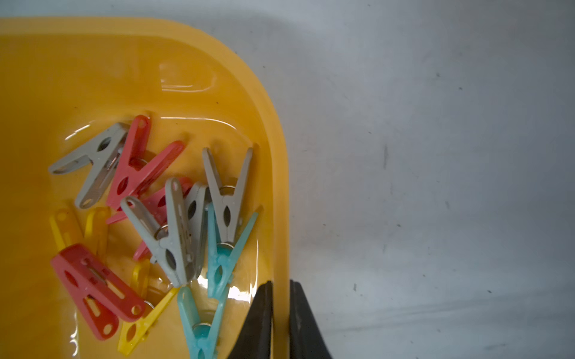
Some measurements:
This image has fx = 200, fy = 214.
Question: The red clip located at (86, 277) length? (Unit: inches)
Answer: 1.9 inches.

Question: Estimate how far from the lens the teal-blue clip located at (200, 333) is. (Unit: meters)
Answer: 0.130 meters.

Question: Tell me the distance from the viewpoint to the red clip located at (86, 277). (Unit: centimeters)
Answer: 11.7 centimeters.

